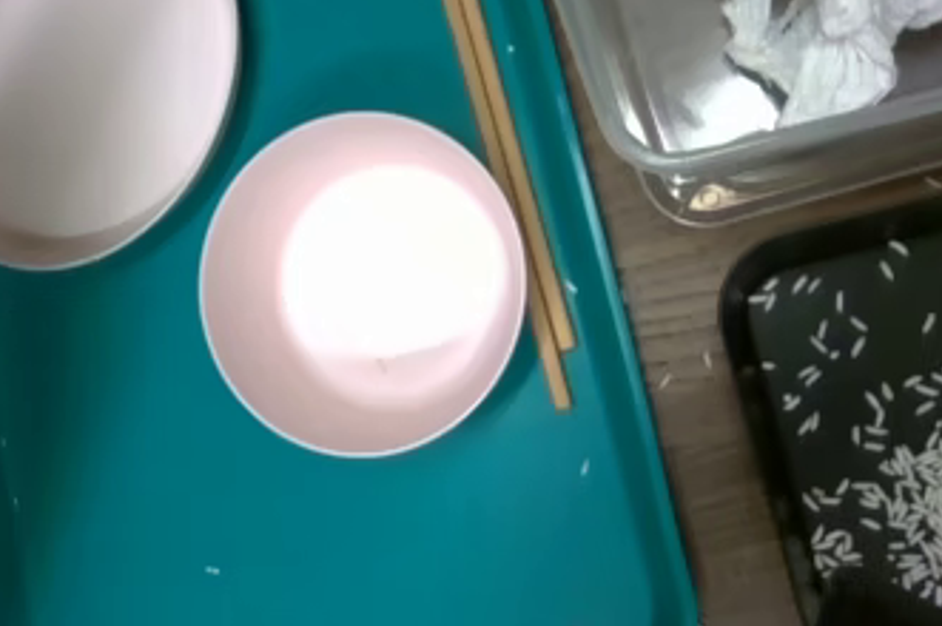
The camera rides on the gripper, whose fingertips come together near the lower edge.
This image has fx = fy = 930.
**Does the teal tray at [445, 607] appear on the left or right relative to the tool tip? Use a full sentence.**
Relative to the end effector, the teal tray at [445, 607] falls on the right.

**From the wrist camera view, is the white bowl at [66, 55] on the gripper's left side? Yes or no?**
Yes

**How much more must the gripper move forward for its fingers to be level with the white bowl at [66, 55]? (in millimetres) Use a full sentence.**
Projected onto the approach axis, the distance from the fingertips to the white bowl at [66, 55] comes to 354 mm.

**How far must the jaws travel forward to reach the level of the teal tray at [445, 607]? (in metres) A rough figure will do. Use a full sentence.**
Looking down the gripper's axis, the fingertips are behind the teal tray at [445, 607] by 0.20 m.

